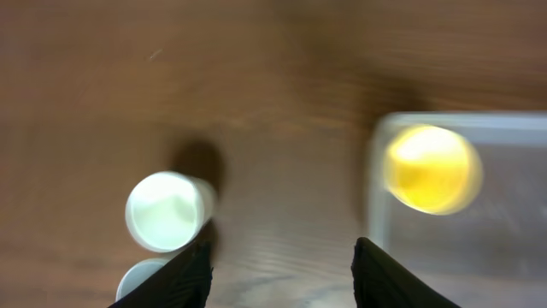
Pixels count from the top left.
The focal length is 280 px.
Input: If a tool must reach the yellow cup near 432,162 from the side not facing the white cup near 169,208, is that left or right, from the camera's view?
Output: Right.
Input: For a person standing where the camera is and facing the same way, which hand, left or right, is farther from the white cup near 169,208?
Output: Right.
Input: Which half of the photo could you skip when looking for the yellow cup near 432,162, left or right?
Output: Left.
